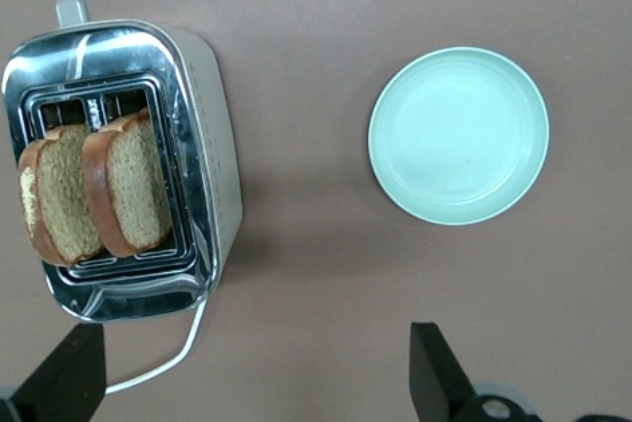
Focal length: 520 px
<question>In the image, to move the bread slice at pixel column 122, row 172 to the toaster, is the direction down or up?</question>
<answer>up</answer>
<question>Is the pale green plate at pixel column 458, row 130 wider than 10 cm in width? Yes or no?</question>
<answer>yes</answer>
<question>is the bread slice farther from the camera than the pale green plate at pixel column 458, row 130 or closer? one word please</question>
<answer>closer</answer>
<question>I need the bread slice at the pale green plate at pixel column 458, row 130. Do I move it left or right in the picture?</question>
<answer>right</answer>
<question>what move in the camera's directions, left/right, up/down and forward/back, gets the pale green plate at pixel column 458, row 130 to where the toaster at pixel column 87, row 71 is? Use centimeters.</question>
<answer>left by 34.9, then up by 4.4, then back by 18.0</answer>
